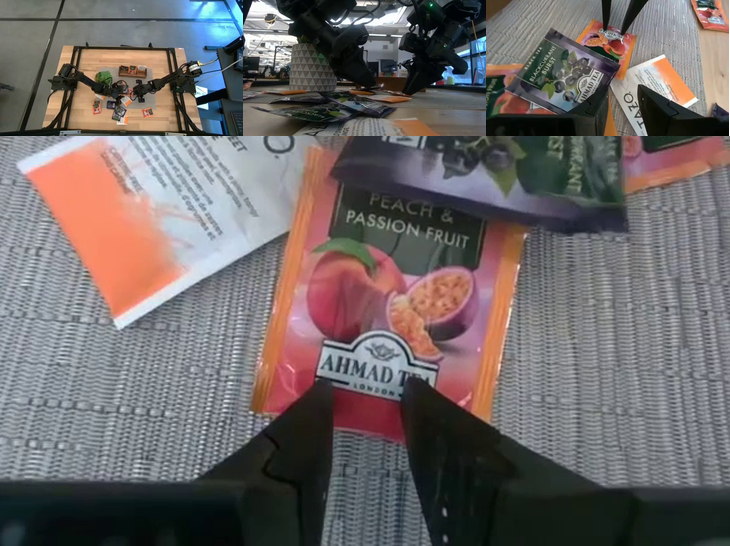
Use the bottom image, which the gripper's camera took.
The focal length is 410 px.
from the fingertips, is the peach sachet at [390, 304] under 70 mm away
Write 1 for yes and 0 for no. 1
